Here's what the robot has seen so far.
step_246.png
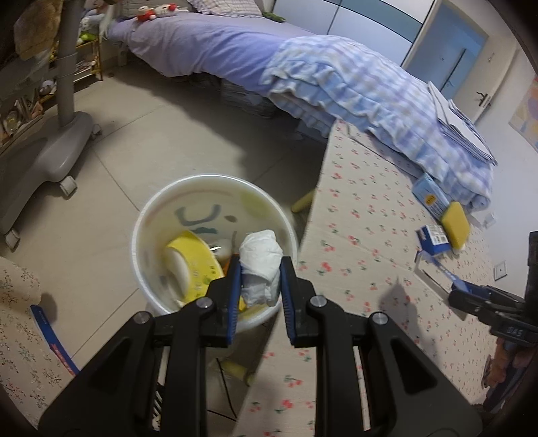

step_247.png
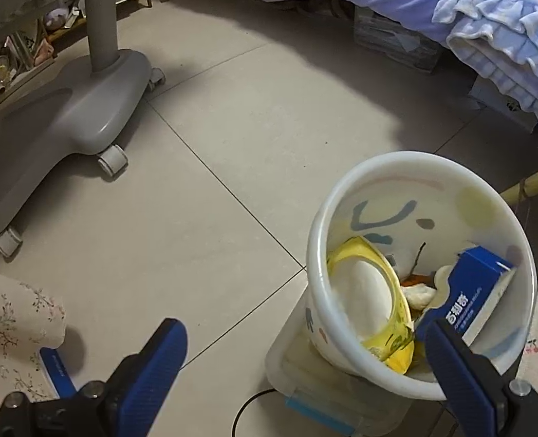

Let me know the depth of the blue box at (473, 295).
0.218 m
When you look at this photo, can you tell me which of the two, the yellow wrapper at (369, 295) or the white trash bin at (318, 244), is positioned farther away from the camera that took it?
the yellow wrapper
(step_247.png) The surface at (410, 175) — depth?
0.245 m
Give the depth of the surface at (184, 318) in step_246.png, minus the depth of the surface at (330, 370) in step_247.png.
-0.256 m
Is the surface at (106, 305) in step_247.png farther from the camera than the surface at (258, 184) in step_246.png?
no
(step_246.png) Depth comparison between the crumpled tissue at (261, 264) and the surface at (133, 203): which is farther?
the surface at (133, 203)
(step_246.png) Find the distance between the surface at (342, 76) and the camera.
0.374 m
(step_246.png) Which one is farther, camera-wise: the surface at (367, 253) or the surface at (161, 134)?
the surface at (161, 134)
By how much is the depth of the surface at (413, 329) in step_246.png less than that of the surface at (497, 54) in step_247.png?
0.179 m
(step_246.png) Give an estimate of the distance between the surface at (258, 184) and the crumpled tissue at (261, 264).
0.577 m
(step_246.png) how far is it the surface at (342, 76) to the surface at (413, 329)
0.512 m
